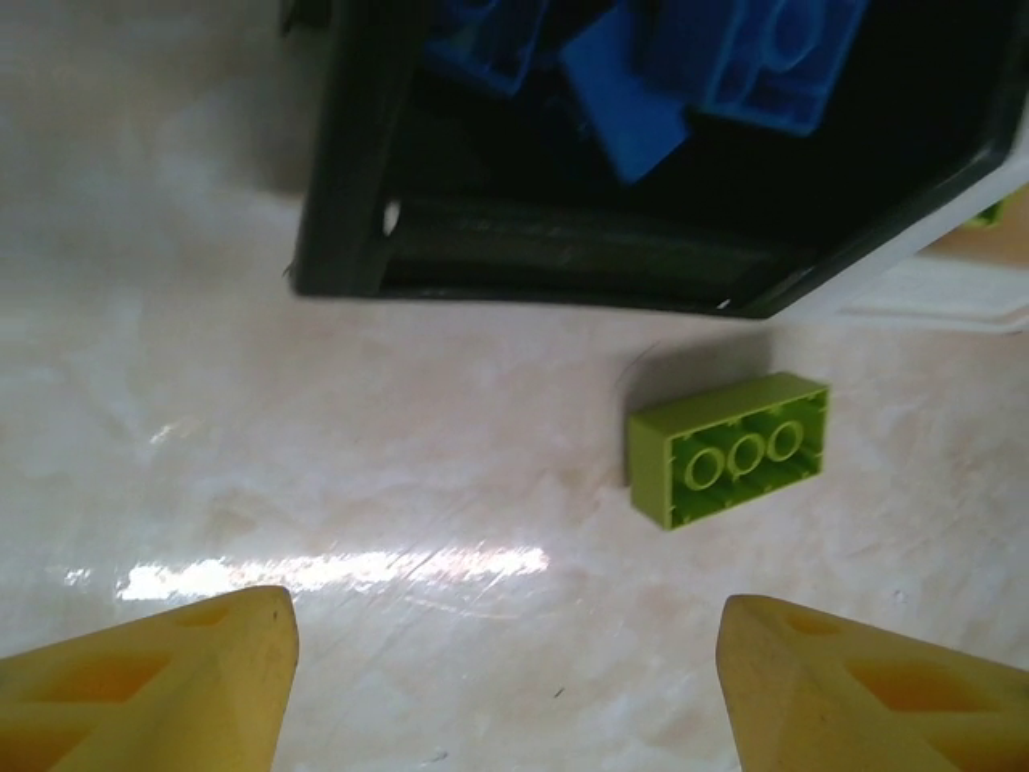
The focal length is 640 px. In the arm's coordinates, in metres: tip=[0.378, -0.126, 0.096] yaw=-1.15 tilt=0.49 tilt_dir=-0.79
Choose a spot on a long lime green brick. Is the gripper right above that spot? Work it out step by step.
Long lime green brick: at (713, 451)
Where the gripper would land: (367, 444)
Error right in the image: about 0.097 m
Error up in the image: about -0.011 m
Image right, in the arm's axes = (cos(yaw), sin(yaw)) = (cos(-1.15), sin(-1.15)) = (0.408, -0.913)
Image up, in the arm's axes = (-sin(yaw), cos(yaw)) = (0.913, 0.408)
Move = error right * image right + error up * image up = 0.097 * (0.408, -0.913) + (-0.011) * (0.913, 0.408) = (0.030, -0.093) m
Target = tip + move = (0.378, -0.126) + (0.030, -0.093) = (0.408, -0.219) m
Distance to move = sqrt(0.030^2 + (-0.093)^2) = 0.098 m
Lined up (within 0.02 m)? 0.098 >= 0.02, so no
